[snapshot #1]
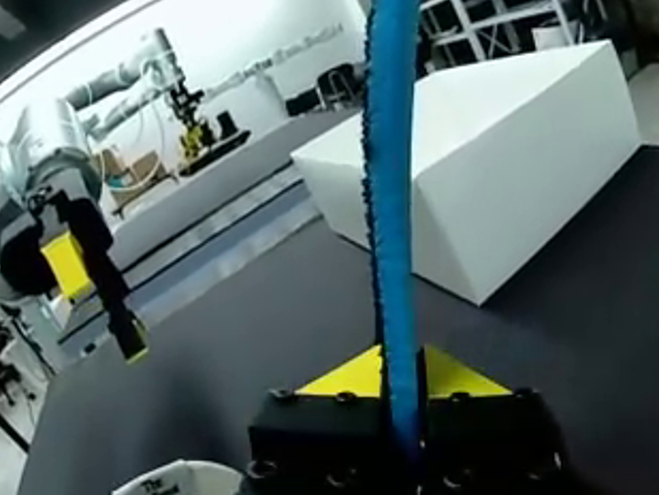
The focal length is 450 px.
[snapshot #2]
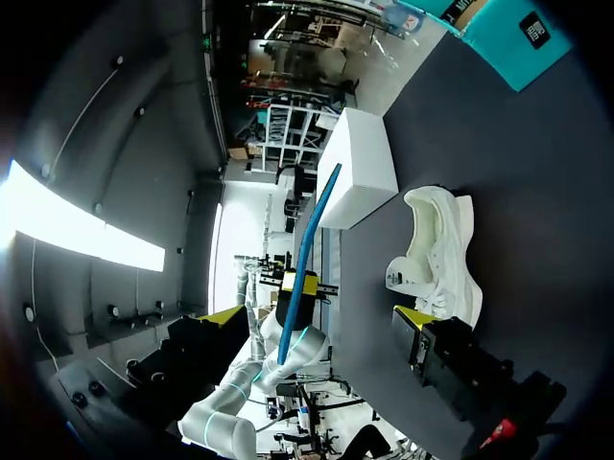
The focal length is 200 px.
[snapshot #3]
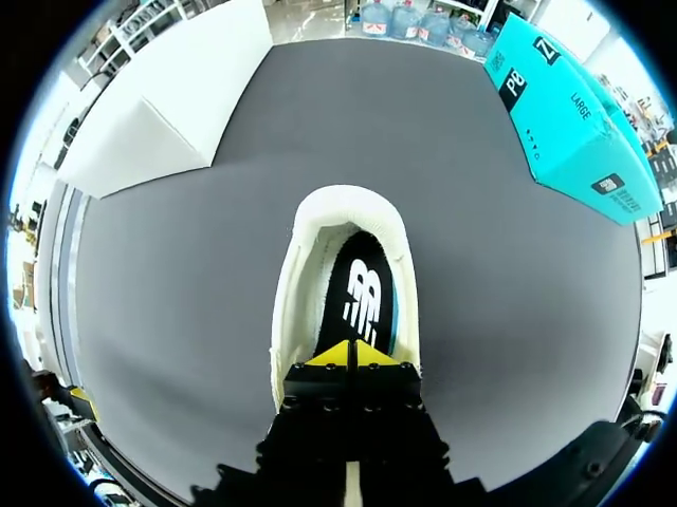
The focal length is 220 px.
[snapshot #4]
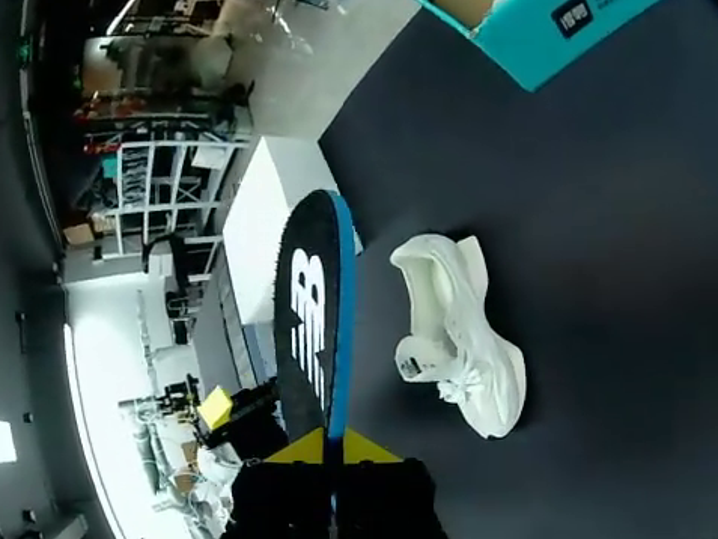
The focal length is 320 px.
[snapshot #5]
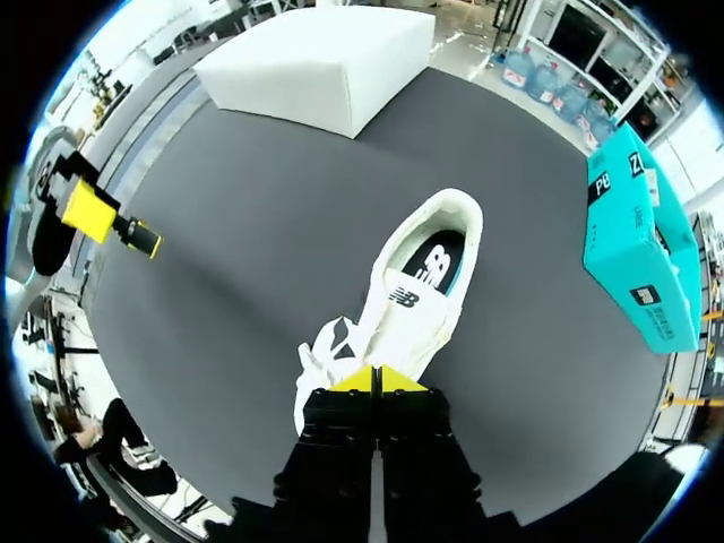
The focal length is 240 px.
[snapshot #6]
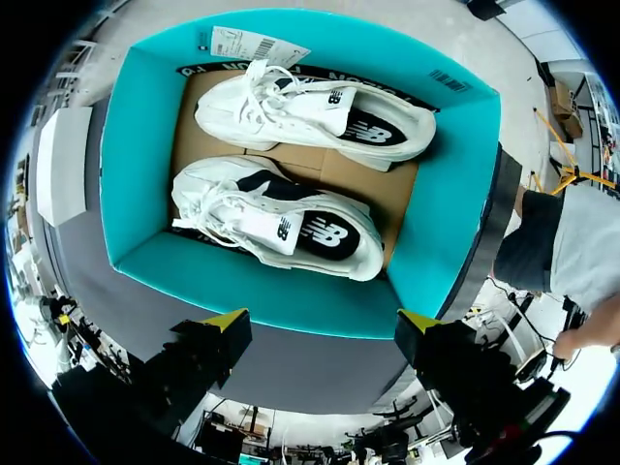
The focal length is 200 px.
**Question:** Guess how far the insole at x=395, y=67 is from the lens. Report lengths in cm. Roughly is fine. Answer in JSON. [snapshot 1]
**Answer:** {"value_cm": 7}

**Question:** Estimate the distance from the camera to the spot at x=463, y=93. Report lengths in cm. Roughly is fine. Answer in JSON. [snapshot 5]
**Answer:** {"value_cm": 34}

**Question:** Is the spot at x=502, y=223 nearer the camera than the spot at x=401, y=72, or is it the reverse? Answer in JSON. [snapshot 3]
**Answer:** {"value": "spot at x=502, y=223"}

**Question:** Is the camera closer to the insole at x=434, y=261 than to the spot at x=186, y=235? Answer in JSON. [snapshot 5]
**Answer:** {"value": true}

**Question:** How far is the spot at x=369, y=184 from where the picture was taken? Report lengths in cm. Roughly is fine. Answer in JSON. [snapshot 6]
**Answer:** {"value_cm": 28}

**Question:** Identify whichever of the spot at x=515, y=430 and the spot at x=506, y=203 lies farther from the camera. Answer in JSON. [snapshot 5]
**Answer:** {"value": "spot at x=506, y=203"}

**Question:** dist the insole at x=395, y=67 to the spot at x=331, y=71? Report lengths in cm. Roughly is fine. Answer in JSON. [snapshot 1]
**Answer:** {"value_cm": 361}

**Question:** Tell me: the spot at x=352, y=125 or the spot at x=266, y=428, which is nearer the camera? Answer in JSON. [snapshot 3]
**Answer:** {"value": "spot at x=266, y=428"}

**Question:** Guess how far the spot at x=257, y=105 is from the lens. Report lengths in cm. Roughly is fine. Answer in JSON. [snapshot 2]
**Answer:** {"value_cm": 268}

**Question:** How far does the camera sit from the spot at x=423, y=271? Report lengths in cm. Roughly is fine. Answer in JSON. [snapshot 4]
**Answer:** {"value_cm": 43}

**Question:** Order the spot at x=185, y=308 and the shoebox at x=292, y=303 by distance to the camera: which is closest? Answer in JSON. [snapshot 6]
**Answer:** {"value": "shoebox at x=292, y=303"}

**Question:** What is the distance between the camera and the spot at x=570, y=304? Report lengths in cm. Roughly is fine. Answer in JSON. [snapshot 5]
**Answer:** {"value_cm": 27}

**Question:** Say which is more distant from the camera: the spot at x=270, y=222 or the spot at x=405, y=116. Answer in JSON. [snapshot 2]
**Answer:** {"value": "spot at x=270, y=222"}

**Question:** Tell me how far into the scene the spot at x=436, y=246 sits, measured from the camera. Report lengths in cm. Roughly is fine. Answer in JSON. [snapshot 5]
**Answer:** {"value_cm": 23}

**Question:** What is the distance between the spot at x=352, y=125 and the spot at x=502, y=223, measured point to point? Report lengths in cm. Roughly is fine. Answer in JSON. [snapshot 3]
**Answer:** {"value_cm": 20}

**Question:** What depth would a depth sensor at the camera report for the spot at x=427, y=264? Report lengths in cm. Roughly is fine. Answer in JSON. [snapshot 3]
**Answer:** {"value_cm": 19}

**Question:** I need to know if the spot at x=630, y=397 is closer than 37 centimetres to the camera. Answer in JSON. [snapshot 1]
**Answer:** {"value": true}

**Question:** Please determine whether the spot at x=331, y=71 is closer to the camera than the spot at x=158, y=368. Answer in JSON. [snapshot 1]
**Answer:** {"value": false}

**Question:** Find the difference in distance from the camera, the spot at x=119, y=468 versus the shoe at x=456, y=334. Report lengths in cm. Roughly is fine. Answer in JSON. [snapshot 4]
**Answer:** {"value_cm": 245}

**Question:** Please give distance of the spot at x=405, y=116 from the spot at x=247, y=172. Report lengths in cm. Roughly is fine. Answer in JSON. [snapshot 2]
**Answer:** {"value_cm": 509}

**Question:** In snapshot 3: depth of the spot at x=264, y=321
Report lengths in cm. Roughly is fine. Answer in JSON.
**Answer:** {"value_cm": 19}

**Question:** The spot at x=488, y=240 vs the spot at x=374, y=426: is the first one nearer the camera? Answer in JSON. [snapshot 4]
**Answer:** {"value": true}

